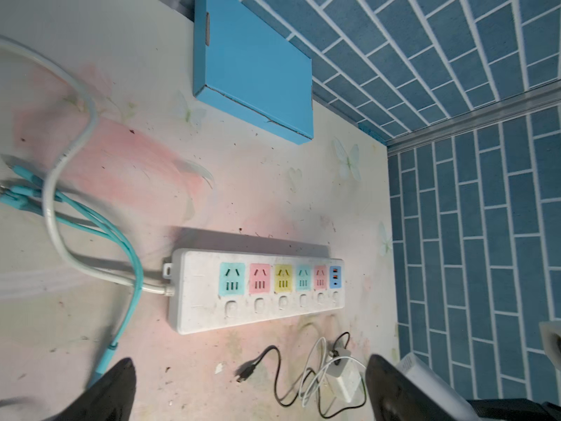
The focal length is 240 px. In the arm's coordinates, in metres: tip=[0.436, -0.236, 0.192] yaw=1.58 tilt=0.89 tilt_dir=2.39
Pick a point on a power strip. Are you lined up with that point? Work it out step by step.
Power strip: at (233, 288)
Spot straight below the gripper: (139, 304)
Error right in the image ≈ 0.094 m
Error up in the image ≈ 0.006 m
Image right, in the arm's axes = (cos(yaw), sin(yaw)) = (cos(1.58), sin(1.58)) = (-0.009, 1.000)
Image up, in the arm's axes = (-sin(yaw), cos(yaw)) = (-1.000, -0.009)
Move = error right * image right + error up * image up = 0.094 * (-0.009, 1.000) + 0.006 * (-1.000, -0.009) = (-0.007, 0.094) m
Target = tip + move = (0.436, -0.236) + (-0.007, 0.094) = (0.429, -0.142) m
Distance to move = sqrt((-0.007)^2 + 0.094^2) = 0.094 m
Lined up (within 0.02 m)? 0.094 >= 0.02, so no
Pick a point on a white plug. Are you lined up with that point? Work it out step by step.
White plug: at (343, 378)
Spot straight below the gripper: (139, 304)
Error right in the image ≈ 0.312 m
Error up in the image ≈ -0.142 m
Image right, in the arm's axes = (cos(yaw), sin(yaw)) = (cos(1.58), sin(1.58)) = (-0.009, 1.000)
Image up, in the arm's axes = (-sin(yaw), cos(yaw)) = (-1.000, -0.009)
Move = error right * image right + error up * image up = 0.312 * (-0.009, 1.000) + (-0.142) * (-1.000, -0.009) = (0.139, 0.313) m
Target = tip + move = (0.436, -0.236) + (0.139, 0.313) = (0.575, 0.077) m
Distance to move = sqrt(0.139^2 + 0.313^2) = 0.342 m
Lined up (within 0.02 m)? 0.342 >= 0.02, so no
